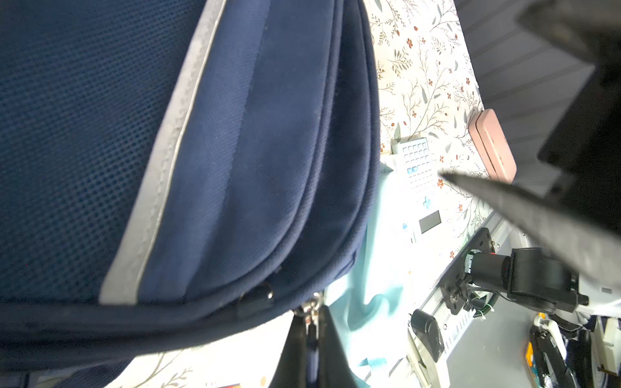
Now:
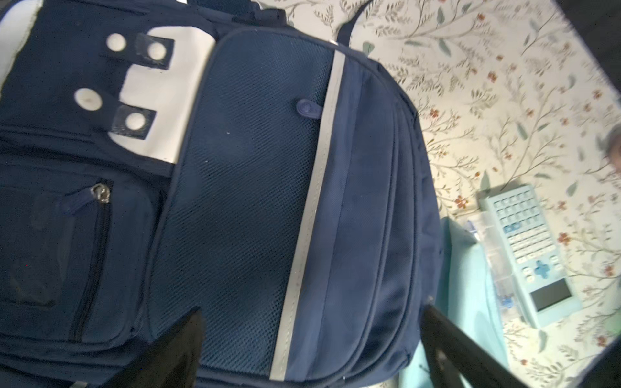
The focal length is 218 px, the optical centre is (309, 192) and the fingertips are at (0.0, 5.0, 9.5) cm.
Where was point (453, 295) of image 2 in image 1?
[373, 216]
